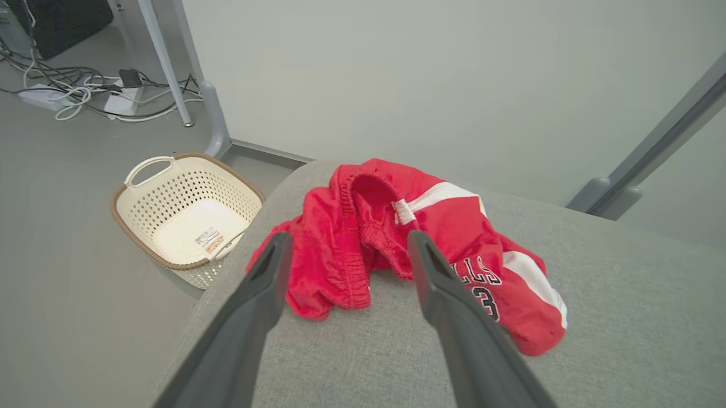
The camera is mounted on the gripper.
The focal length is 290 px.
<question>The basket seen at (155,198) is how far from the camera?</question>
<answer>70.4 centimetres</answer>
<question>Tell me how far into the scene the spot at (230,86) sits, measured from the camera.</question>
<answer>74.0 centimetres</answer>
<question>How far does the basket seen at (155,198) sit from the spot at (299,321)?</question>
<answer>65.9 centimetres</answer>
<question>From where this photo was taken, how far away is the spot at (299,321)?</question>
<answer>24.8 centimetres</answer>
